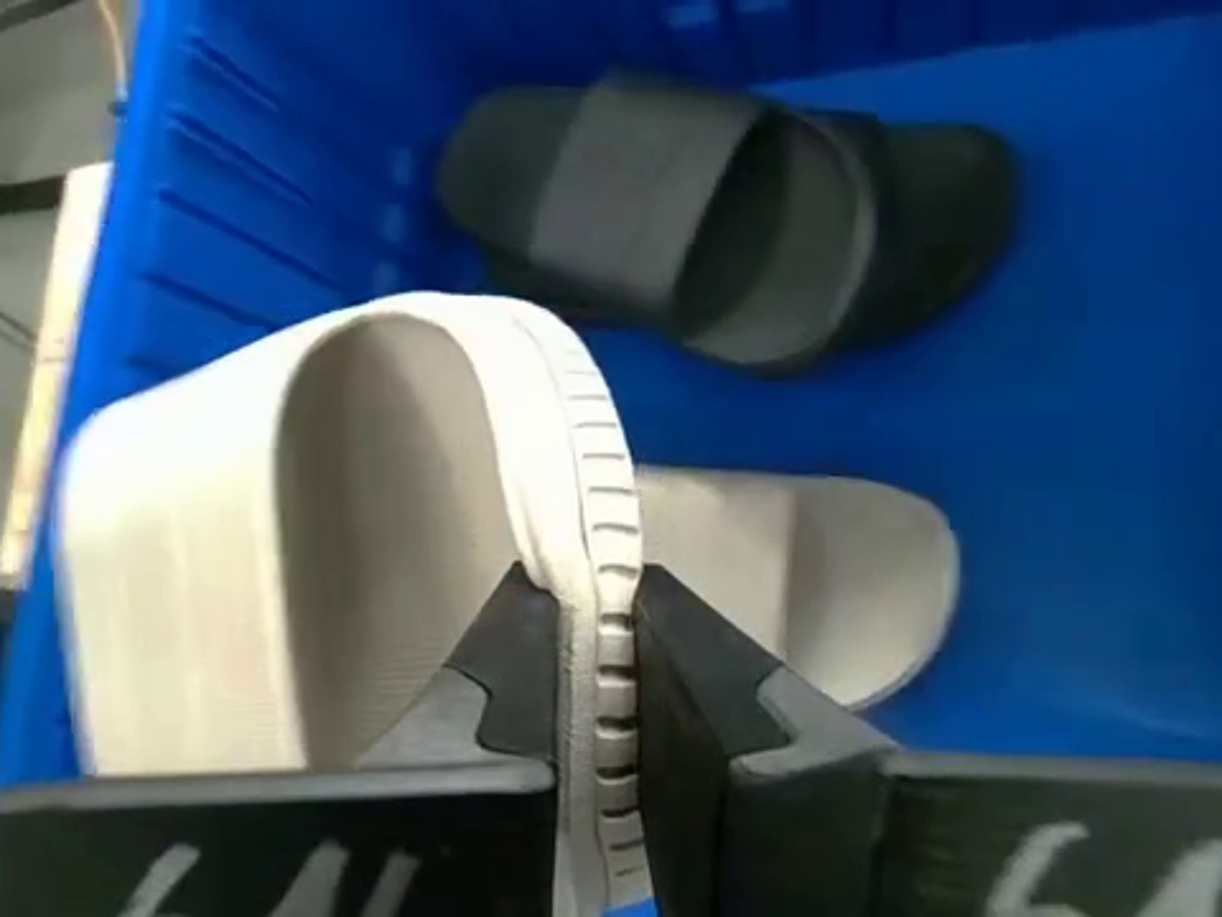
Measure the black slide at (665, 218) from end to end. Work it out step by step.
Actual size ≈ 21.4 cm
Endpoints: (439, 185), (988, 267)
Apparent size = sqrt((988 - 439)^2 + (267 - 185)^2) = 555 px
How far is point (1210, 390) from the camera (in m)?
0.256
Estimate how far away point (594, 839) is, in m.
0.088
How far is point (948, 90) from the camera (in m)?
0.310
